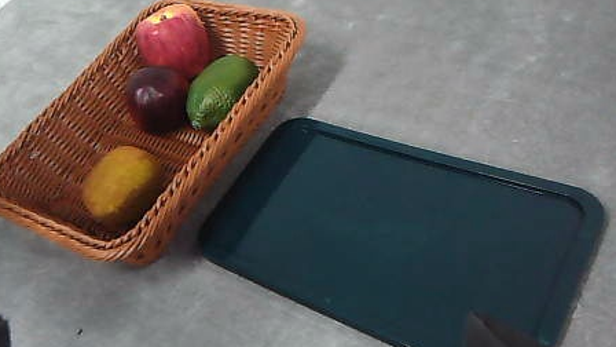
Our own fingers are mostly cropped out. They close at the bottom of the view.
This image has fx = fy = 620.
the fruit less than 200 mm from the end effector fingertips No
